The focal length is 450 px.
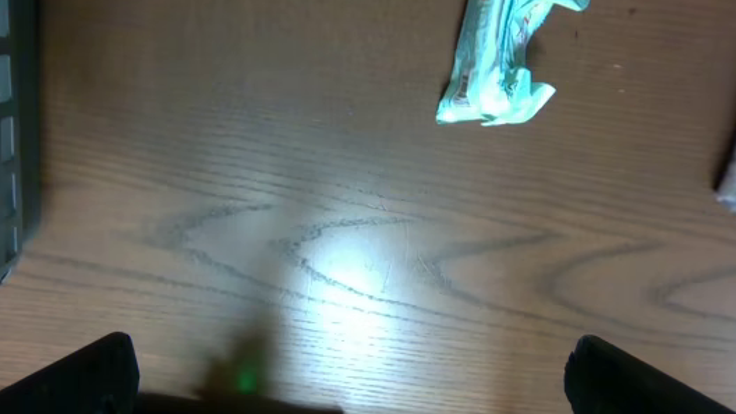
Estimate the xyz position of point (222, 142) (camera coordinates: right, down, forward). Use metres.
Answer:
(-0.104, -0.046, 0.319)

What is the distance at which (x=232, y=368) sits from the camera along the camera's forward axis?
0.387 metres

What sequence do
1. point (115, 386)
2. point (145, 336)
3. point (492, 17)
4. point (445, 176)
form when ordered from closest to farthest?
1. point (115, 386)
2. point (492, 17)
3. point (445, 176)
4. point (145, 336)

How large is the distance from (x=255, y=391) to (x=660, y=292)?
1.154ft

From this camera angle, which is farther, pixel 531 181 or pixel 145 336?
pixel 145 336

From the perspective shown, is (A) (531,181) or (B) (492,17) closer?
(B) (492,17)

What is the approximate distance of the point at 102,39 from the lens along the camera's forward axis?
0.291 m

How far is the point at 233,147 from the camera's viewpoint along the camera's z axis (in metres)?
0.320

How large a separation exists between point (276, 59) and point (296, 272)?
0.162 meters

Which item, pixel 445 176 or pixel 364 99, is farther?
pixel 445 176

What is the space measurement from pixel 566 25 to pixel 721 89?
12.3cm

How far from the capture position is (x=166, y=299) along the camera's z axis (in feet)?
1.185

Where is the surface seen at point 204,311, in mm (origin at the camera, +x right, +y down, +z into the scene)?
(-134, 86, 366)

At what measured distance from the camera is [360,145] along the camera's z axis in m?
0.325

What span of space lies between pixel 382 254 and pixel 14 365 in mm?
333

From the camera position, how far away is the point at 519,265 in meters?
0.365

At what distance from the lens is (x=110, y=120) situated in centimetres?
31.0

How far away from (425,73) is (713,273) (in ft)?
0.947

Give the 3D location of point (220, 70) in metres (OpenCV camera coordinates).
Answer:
(-0.100, -0.093, 0.302)

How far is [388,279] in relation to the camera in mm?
364

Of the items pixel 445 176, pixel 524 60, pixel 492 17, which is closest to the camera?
pixel 492 17

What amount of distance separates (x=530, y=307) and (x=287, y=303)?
0.199 meters

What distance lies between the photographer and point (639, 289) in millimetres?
378
